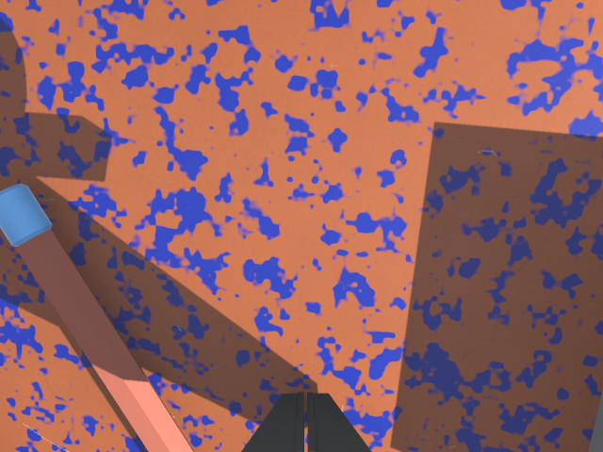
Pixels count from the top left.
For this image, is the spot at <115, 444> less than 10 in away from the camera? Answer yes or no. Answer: Yes
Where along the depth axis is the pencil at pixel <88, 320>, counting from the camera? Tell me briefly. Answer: 5.5 in or so.
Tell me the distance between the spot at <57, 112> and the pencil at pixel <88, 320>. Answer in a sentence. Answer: It's about 2.0 in.
